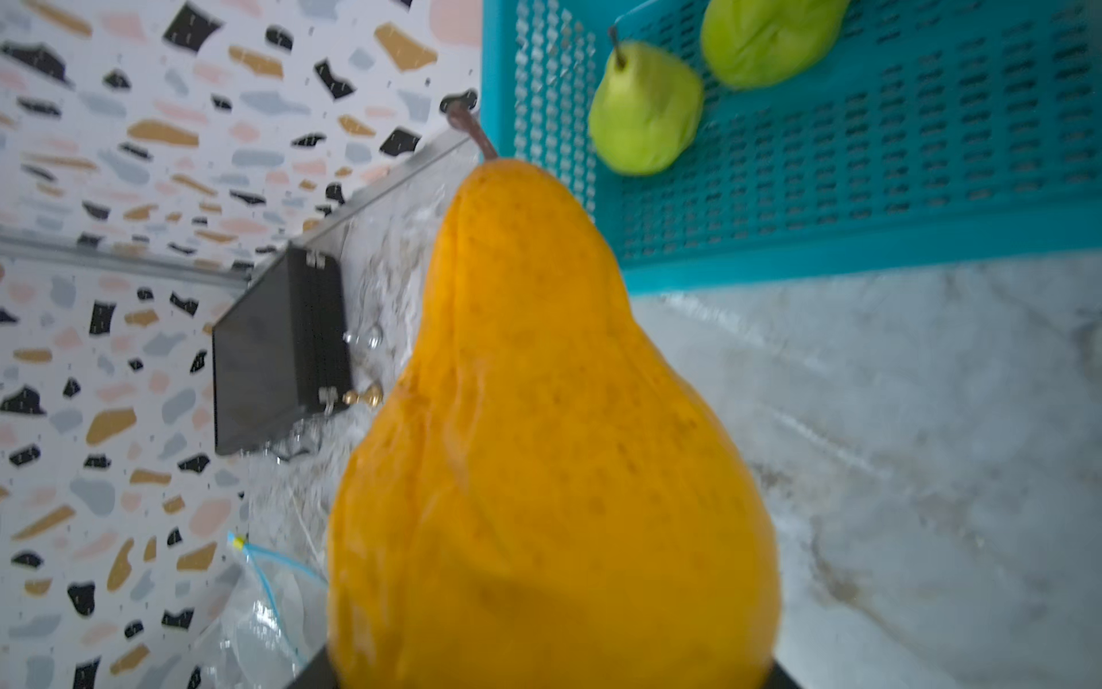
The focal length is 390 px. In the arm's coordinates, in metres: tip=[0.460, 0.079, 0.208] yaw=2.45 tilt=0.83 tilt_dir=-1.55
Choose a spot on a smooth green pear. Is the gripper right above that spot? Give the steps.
Smooth green pear: at (647, 110)
Where the gripper would land: (717, 461)
Gap right in the picture: about -0.013 m
Gap up in the picture: about 0.192 m
Picture right, in the arm's axes = (cos(yaw), sin(yaw)) = (cos(2.45), sin(2.45)) = (-0.770, 0.638)
Picture up, in the arm's axes = (-sin(yaw), cos(yaw)) = (-0.638, -0.770)
Move = gap right * picture right + gap up * picture up = -0.013 * (-0.770, 0.638) + 0.192 * (-0.638, -0.770) = (-0.112, -0.156) m
New position = tip + move = (0.460, 0.079) + (-0.112, -0.156) = (0.348, -0.077) m
Length of the move = sqrt((-0.112)^2 + (-0.156)^2) = 0.192 m
Lined up (within 0.02 m)? 0.192 >= 0.02, so no
